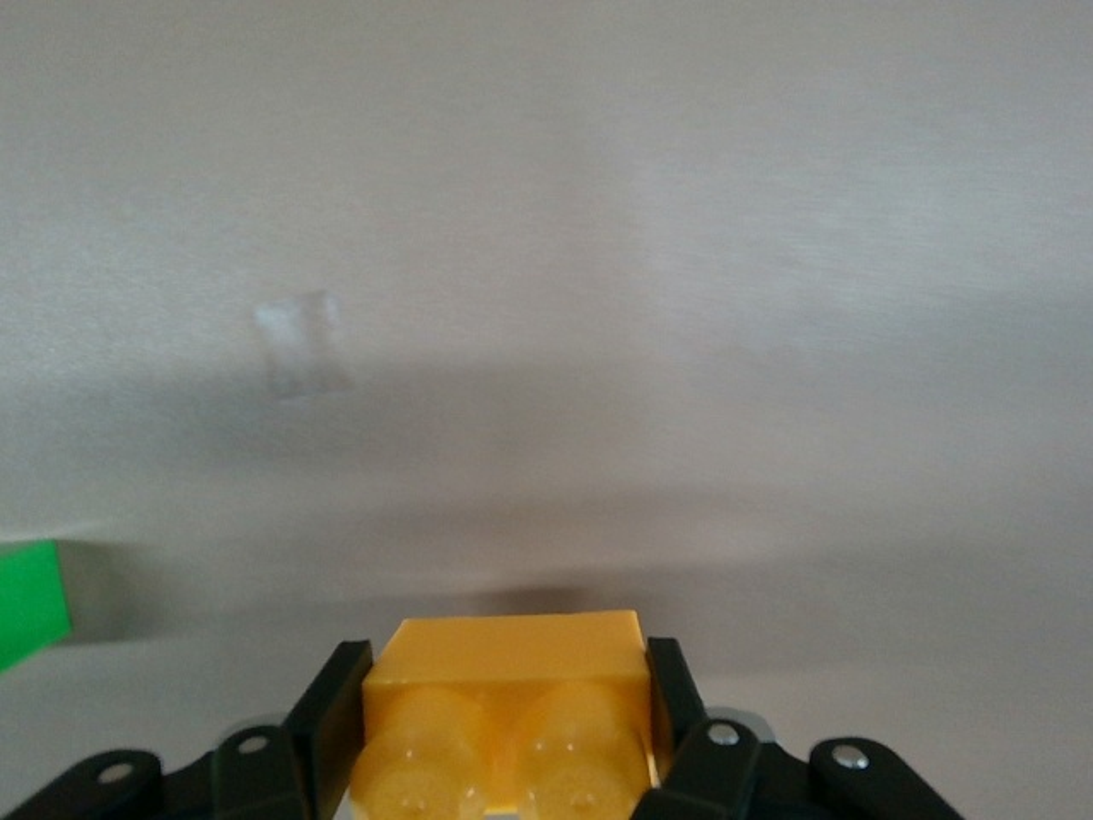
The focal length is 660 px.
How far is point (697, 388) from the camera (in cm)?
19.3
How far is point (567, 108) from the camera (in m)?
0.184
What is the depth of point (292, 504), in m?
0.200
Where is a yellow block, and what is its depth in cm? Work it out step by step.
Location: (508, 675)
Opposite edges: (364, 715), (649, 715)
Size in the image = 649 - 364 = 285 px
True size ≈ 6.0 cm
Depth = focal length * true size / size in the image = 660 * 6.0 / 285 = 13.9 cm
